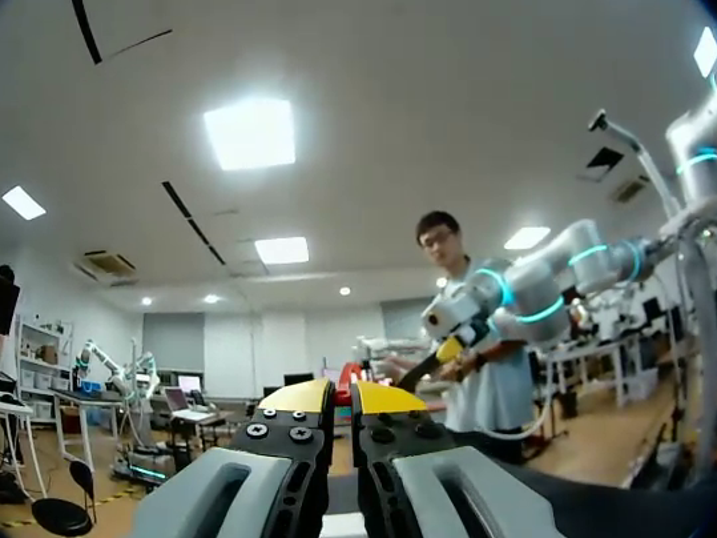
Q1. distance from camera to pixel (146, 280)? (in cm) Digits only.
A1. 351.9

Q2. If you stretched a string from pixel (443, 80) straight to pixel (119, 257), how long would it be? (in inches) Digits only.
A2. 162.7

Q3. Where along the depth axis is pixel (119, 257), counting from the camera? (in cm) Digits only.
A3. 277.0

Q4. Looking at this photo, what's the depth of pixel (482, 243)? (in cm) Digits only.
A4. 398.5

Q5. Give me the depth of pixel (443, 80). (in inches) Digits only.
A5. 58.4

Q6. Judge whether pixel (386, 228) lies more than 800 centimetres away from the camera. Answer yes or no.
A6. No

